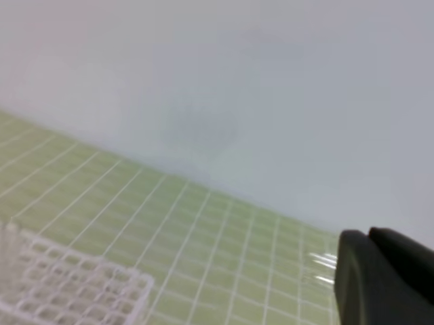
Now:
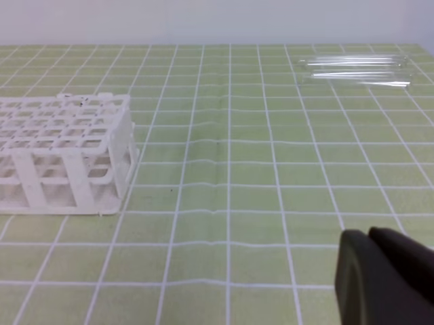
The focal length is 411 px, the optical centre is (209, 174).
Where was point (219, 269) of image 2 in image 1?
out of view
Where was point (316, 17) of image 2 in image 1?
[335, 213]
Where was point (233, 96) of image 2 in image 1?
[241, 276]
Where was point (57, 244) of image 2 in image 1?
out of view
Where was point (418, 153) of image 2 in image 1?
out of view
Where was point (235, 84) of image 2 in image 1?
[247, 261]
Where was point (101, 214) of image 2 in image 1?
out of view
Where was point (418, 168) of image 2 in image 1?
out of view
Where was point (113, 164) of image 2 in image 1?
out of view
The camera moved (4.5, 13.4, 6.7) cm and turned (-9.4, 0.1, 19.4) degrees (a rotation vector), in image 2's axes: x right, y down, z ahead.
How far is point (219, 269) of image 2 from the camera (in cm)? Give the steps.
In image 1: out of view, so can't triangulate
Depth ≈ 31.5 cm
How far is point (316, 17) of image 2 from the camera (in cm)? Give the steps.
In image 1: (335, 213)
Lens distortion: small
Corrected for the turn = (335, 213) rotated by (9.4, -0.1, -19.4) degrees = (329, 102)
Parallax in y = 102 - 17 = 85 px
Pixels from centre = 102 - 174 = -72 px
Depth = (focal length * move down - pixels from centre * move ahead) / parallax = (411 * 13.4 - (-72) * 6.7) / 85 = (5507.4 - (-482.4)) / 85 = 5989.8 / 85 = 70.5 cm
